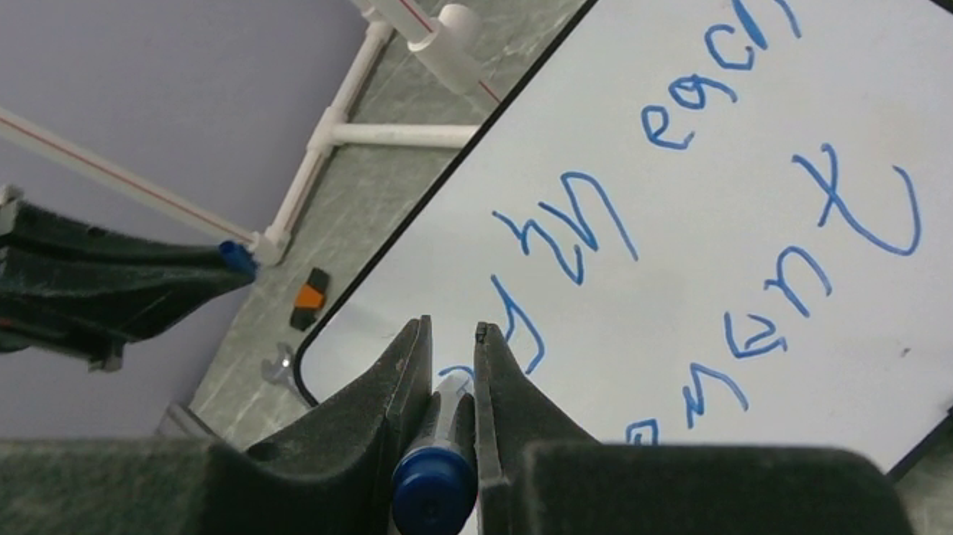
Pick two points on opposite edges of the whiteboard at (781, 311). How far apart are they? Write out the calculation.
Real span ≈ 29.1 cm
Endpoints: (515, 92), (929, 433)
Span in pixels = √((929 - 515)² + (433 - 92)²) = 536 px
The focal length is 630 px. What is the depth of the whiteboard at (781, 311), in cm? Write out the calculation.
Distance = focal length × real span / span in pixels = 630 × 29.1 / 536 = 34.2 cm
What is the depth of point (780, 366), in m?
0.336
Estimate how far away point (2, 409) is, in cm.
70.9
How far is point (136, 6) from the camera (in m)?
0.732
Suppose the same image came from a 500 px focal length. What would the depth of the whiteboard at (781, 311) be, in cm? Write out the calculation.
Distance = focal length × real span / span in pixels = 500 × 29.1 / 536 = 27.1 cm
